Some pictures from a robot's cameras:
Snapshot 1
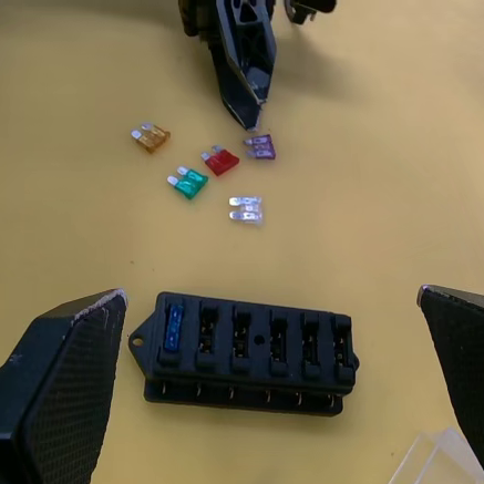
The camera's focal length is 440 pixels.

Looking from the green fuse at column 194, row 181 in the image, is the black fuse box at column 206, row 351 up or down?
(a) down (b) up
(a)
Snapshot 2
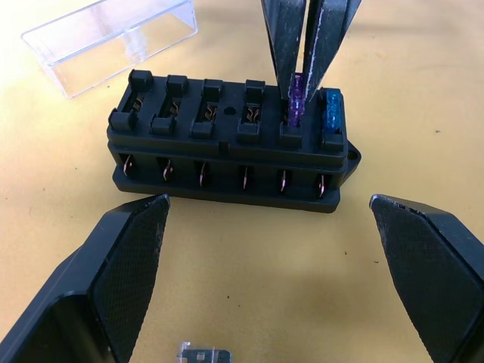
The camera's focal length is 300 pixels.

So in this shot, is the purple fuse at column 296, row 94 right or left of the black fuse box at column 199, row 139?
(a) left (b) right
(b)
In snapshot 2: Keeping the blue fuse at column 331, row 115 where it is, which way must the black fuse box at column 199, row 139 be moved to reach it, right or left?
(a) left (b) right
(b)
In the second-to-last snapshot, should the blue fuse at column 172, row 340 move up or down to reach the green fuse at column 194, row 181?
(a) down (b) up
(b)
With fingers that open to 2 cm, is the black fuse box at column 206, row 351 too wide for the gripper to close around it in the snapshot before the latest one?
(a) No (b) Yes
(b)
